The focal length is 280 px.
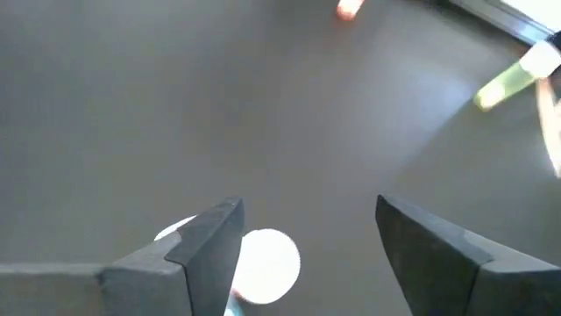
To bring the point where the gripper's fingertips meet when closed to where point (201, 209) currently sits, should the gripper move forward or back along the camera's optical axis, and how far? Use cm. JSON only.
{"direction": "forward", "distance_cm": 7.2}

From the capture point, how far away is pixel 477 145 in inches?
10.93

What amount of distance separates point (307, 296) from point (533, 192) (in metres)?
0.251

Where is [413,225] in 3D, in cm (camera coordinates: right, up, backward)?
(3.7, -1.8, -7.9)

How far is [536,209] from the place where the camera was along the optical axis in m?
0.262

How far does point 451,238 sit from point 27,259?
0.637 feet

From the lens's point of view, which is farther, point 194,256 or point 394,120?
point 394,120

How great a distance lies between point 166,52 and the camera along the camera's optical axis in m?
0.227

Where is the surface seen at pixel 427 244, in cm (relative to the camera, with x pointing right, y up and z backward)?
(3.7, -2.2, -7.3)

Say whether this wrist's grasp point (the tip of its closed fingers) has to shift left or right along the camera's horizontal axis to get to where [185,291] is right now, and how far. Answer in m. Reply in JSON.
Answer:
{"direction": "left", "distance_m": 0.031}

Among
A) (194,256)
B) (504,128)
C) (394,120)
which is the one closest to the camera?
(194,256)

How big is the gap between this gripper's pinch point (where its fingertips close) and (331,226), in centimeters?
9.8

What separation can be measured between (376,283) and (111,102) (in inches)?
8.70

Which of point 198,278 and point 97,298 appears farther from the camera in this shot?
point 198,278

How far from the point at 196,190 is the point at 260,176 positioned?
0.045 meters

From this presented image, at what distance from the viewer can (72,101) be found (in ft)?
0.622

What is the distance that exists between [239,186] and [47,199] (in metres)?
0.111

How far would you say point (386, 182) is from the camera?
23.0 centimetres

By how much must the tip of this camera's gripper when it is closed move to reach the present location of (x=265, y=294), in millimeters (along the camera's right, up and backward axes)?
(-17, -35, -5)

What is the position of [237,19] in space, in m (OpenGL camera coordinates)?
(-0.042, 0.132, -0.264)

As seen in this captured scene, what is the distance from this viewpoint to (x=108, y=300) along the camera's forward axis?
0.038 meters

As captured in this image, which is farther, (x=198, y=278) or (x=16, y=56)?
(x=16, y=56)

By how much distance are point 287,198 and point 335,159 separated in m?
0.054

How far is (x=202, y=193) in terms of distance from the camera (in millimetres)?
186

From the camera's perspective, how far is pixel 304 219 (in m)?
0.198

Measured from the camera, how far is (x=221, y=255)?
3.20 inches

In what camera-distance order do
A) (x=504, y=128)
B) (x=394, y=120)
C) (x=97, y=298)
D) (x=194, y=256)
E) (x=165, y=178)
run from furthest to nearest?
(x=504, y=128) > (x=394, y=120) > (x=165, y=178) > (x=194, y=256) > (x=97, y=298)
